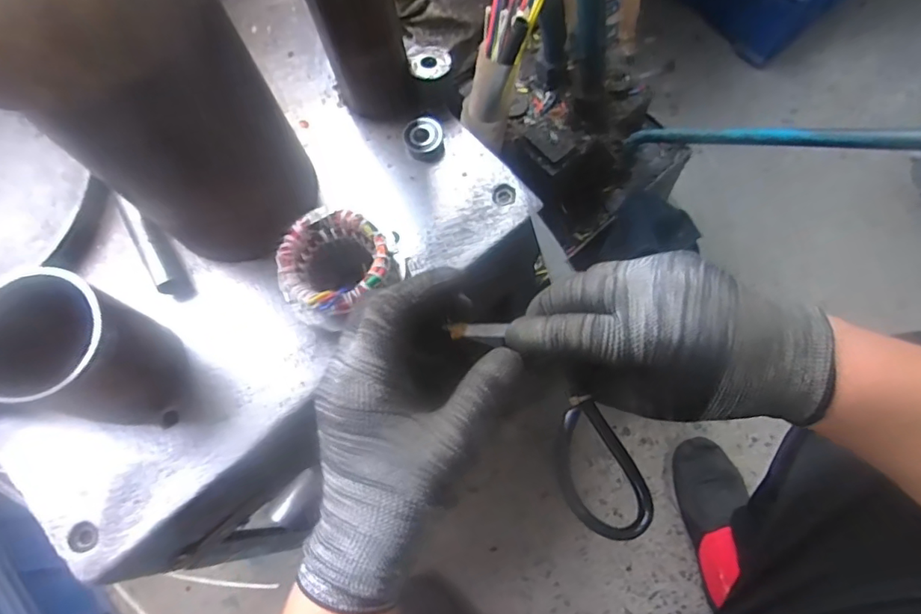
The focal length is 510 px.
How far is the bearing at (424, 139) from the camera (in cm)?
45.4
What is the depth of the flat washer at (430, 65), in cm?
44.2
